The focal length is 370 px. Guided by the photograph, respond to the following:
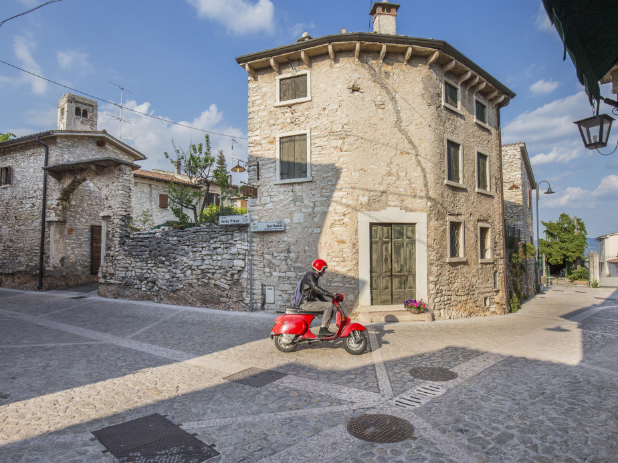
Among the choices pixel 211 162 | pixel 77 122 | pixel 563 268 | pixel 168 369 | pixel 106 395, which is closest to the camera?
pixel 106 395

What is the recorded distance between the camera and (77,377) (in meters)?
5.53

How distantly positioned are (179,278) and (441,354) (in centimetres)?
958

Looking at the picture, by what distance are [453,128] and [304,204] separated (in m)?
5.66

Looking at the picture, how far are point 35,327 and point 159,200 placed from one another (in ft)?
57.7

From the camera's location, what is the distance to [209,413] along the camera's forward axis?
13.8 ft

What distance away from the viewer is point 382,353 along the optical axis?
22.8ft

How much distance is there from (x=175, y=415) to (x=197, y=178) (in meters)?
16.3

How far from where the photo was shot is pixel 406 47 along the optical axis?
36.0ft

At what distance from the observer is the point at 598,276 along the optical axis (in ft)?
94.4

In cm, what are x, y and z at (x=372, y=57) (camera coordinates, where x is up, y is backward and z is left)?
(520, -1112, -193)

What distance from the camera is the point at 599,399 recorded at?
454 centimetres

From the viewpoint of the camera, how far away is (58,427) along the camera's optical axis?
388 cm

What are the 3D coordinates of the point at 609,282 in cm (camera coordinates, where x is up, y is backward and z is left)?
(-387, -2763, -2297)

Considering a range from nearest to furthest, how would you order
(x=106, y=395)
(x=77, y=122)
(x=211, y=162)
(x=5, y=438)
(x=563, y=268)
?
(x=5, y=438)
(x=106, y=395)
(x=211, y=162)
(x=77, y=122)
(x=563, y=268)

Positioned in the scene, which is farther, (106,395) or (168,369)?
(168,369)

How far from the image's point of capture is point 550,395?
15.4ft

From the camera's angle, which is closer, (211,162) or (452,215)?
(452,215)

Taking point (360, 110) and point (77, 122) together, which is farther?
point (77, 122)

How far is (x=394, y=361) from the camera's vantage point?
6.40 m

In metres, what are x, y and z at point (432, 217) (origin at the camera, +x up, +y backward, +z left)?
(0.43, -11.24, -3.79)

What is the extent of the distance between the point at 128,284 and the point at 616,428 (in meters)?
14.9

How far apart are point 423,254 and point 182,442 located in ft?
29.3
